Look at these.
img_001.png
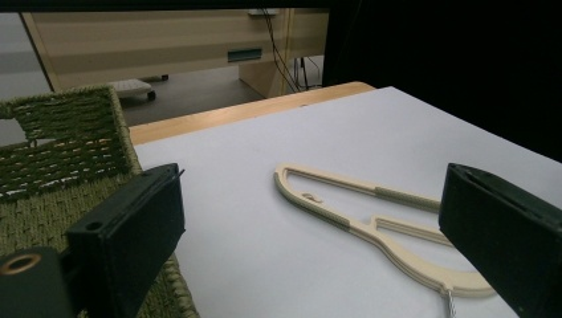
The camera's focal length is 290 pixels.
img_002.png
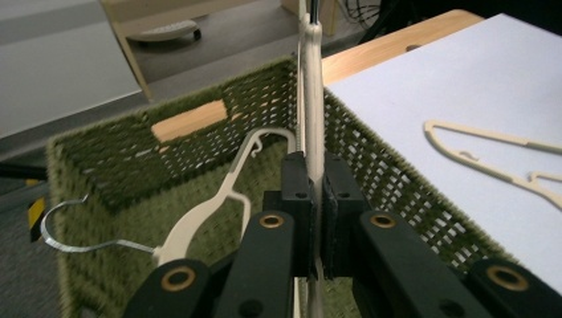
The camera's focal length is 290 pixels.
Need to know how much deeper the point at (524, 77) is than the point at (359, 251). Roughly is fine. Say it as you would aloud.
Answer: forty-three centimetres
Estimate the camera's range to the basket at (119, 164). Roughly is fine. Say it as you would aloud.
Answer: thirty-one centimetres
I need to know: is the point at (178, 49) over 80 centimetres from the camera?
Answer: yes
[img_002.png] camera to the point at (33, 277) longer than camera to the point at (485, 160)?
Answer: yes
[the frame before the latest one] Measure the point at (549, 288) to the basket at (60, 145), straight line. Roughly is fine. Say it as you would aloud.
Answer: forty centimetres
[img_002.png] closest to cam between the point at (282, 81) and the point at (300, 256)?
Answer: the point at (300, 256)
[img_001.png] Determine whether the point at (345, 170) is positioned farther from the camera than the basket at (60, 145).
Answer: yes
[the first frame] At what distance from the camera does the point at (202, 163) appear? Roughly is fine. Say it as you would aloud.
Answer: forty-one centimetres
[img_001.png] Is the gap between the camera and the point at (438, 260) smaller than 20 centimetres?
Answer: no
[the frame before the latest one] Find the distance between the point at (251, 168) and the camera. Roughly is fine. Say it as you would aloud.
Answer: forty-one centimetres
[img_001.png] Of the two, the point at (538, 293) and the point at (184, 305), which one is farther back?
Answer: the point at (184, 305)
